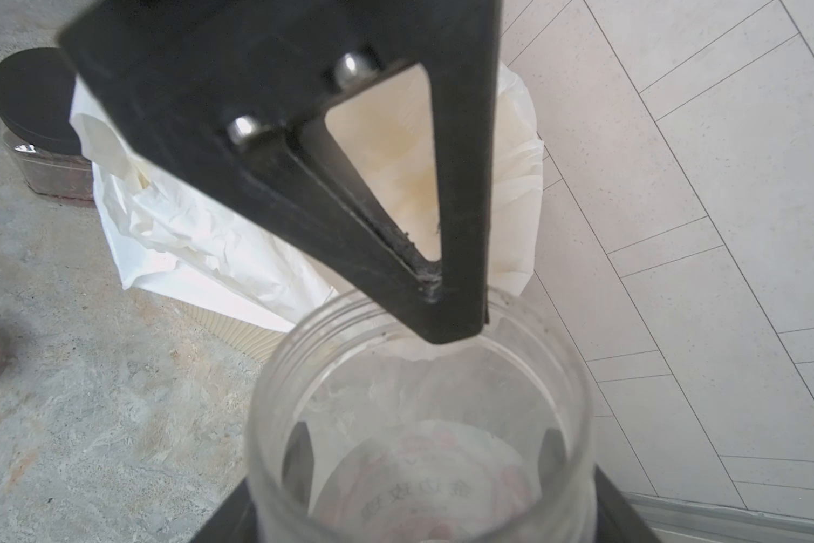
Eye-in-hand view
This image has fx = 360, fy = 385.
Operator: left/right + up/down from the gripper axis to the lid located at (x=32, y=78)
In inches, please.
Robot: 12.5 in left and 2.6 in up.
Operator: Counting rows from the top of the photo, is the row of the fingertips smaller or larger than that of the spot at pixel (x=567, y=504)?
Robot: Smaller.
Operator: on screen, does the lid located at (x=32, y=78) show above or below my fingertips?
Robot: Above.
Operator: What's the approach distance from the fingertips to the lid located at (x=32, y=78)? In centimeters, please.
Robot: 25.0 cm.
